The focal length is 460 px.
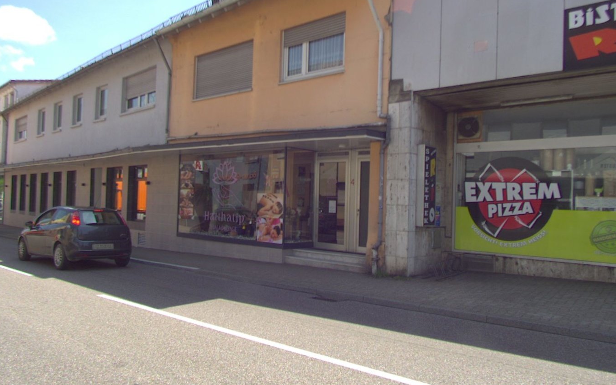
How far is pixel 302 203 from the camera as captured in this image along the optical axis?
13.6 meters

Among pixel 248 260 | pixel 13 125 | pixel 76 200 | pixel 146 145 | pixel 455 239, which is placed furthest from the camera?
pixel 13 125

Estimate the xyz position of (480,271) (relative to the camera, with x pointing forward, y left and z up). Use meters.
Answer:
(9.52, -3.56, -1.57)

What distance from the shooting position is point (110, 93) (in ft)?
57.0

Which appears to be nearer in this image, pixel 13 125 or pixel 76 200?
pixel 76 200

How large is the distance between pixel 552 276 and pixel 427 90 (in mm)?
4166

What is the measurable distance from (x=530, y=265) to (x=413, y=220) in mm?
2401

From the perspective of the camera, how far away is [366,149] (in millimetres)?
10820

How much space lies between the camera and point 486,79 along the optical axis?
8206 millimetres

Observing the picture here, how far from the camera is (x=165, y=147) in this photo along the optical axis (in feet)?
46.7

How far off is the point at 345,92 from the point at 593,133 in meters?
5.39

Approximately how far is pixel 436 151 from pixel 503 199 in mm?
1613

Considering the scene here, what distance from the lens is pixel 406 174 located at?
9.00 m

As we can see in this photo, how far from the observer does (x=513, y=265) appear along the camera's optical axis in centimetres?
913

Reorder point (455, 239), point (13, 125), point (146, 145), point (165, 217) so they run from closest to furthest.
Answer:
point (455, 239) < point (165, 217) < point (146, 145) < point (13, 125)

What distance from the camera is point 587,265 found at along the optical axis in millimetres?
8381

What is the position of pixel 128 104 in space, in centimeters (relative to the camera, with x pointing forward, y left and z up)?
(1692, 673, 321)

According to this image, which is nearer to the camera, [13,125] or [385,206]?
[385,206]

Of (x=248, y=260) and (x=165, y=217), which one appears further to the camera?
(x=165, y=217)

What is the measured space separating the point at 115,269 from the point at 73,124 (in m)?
11.6

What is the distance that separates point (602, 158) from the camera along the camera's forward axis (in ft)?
35.1

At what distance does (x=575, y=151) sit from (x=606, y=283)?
2.39 metres

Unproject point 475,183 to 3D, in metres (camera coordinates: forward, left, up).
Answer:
(11.74, -4.25, 0.22)
